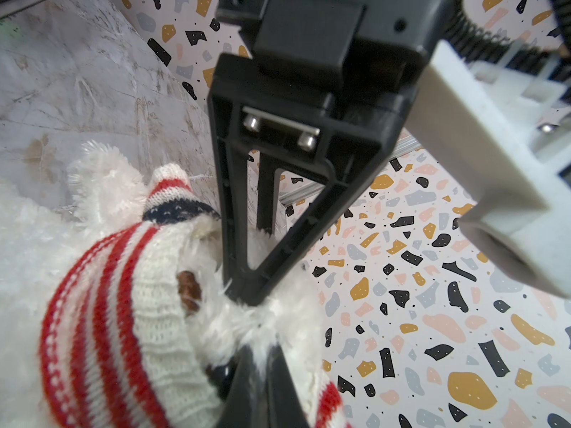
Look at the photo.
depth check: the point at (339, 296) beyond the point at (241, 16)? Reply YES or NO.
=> YES
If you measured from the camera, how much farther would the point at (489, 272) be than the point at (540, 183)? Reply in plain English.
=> The point at (489, 272) is 474 mm farther back.
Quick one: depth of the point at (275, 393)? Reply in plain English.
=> About 66 mm.
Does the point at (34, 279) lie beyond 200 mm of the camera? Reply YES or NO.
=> NO
